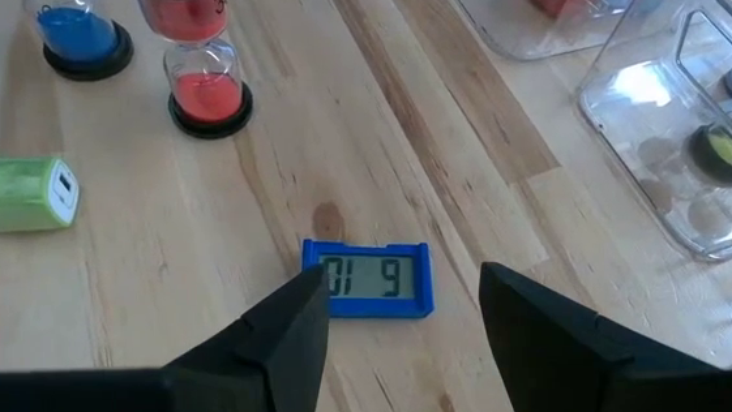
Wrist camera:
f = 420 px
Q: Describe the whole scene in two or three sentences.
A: A pair of black gripper fingers reaches over a light wooden table toward a small digital display in a blue frame. Two sand timers, one with blue sand and one with red sand, stand at the upper left, with a green and white block-shaped object below them. Clear plastic containers with a few items in them sit at the upper right.
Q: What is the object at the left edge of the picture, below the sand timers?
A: It is a small green block-shaped object with a white end that has a USB-style port, like a charger.
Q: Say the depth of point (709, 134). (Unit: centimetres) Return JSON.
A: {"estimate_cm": 28.2}
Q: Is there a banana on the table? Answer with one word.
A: No
